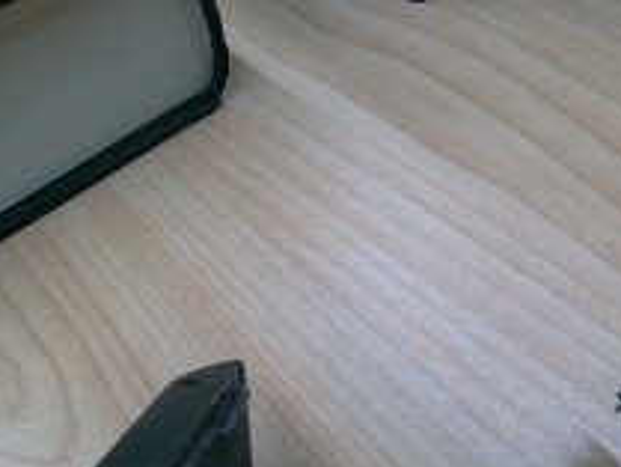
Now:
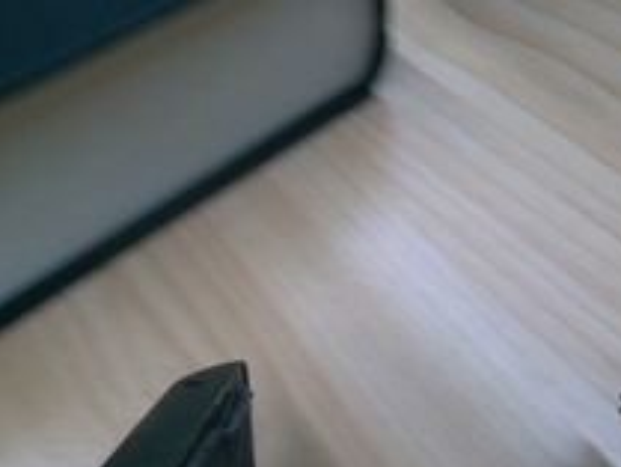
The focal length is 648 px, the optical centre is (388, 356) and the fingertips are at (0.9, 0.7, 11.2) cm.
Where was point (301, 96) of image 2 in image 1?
[142, 106]
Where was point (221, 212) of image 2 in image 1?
[59, 225]
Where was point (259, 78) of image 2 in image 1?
[91, 88]
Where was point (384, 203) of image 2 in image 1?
[227, 208]
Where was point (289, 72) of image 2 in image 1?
[124, 82]
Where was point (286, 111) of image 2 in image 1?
[128, 122]
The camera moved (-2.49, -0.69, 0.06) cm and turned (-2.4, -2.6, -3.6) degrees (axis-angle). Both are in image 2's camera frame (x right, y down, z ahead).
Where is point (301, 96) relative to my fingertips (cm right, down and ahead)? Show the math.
In image 1: (142, 106)
Lens distortion: small
Corrected for the turn = (142, 106) rotated by (2.4, 2.6, 3.6) degrees = (188, 64)
Disparity in x = 188 - 301 = -113 px
Pixels from centre = 188 - 388 = -200 px
Depth = (focal length * move right - pixels from centre * move ahead) / disparity = (648 * (-2.49) - (-200) * 0.06) / (-113) = (-1613.52 - (-12)) / (-113) = -1601.52 / (-113) = 14.2 cm
Right of the camera = (x - centre x) * depth / focal length = (301 - 388) * 14.2 / 648 = -1.9 cm
Down from the camera = (y - centre y) * depth / focal length = (96 - 356) * 14.2 / 648 = -5.7 cm
From the fingertips = (right, down, depth) - fingertips = (-1.9, -5.7, 14.2) - (0.9, 0.7, 11.2) = (-2.8, -6.4, 3.0) cm
Between the fingers? no
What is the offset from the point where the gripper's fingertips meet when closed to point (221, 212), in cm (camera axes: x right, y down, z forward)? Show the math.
In image 1: (59, 225)
Lens distortion: small
Corrected for the turn = (59, 225) rotated by (2.4, 2.6, 3.6) degrees = (102, 180)
Disparity in x = 102 - 221 = -119 px
Pixels from centre = 102 - 388 = -286 px
Depth = (focal length * move right - pixels from centre * move ahead) / disparity = (648 * (-2.49) - (-286) * 0.06) / (-119) = (-1613.52 - (-17.16)) / (-119) = -1596.36 / (-119) = 13.4 cm
Right of the camera = (x - centre x) * depth / focal length = (221 - 388) * 13.4 / 648 = -3.5 cm
Down from the camera = (y - centre y) * depth / focal length = (212 - 356) * 13.4 / 648 = -3.0 cm
From the fingertips = (right, down, depth) - fingertips = (-3.5, -3.0, 13.4) - (0.9, 0.7, 11.2) = (-4.4, -3.7, 2.2) cm
Between the fingers? no
